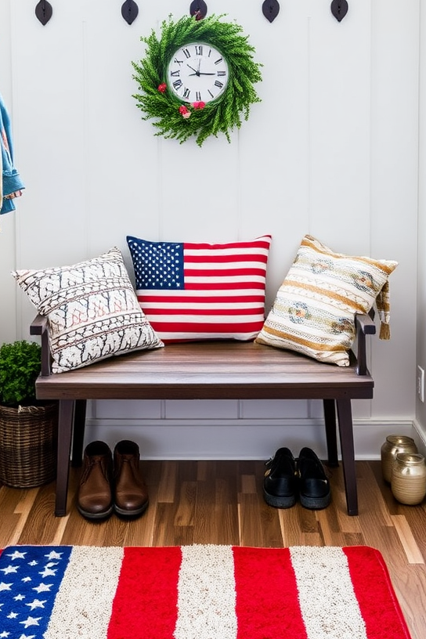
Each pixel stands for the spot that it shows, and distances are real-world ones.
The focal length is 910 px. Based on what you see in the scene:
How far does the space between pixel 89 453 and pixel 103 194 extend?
1.01 meters

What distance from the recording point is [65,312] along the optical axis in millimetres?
3280

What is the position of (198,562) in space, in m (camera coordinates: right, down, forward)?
(-0.05, 0.75, 2.90)

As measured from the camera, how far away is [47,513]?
3.28 meters

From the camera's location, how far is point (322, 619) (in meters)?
2.58

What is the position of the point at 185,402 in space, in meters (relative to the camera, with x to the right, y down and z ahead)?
(-0.11, 0.33, 3.75)

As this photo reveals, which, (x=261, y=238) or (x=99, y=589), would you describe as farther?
(x=261, y=238)

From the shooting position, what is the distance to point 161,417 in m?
3.75

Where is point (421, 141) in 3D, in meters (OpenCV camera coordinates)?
(0.81, -0.70, 3.55)

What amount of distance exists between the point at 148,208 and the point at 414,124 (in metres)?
1.10

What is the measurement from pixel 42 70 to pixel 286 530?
196cm

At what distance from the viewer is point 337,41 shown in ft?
11.6

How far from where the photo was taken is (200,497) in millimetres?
3421

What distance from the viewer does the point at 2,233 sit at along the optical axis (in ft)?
12.0

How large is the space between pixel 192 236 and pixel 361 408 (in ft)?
3.22

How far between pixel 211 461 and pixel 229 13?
1.79m

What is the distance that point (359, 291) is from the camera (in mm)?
3378

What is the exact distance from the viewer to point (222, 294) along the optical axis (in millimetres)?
3555

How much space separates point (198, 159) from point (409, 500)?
1512 millimetres
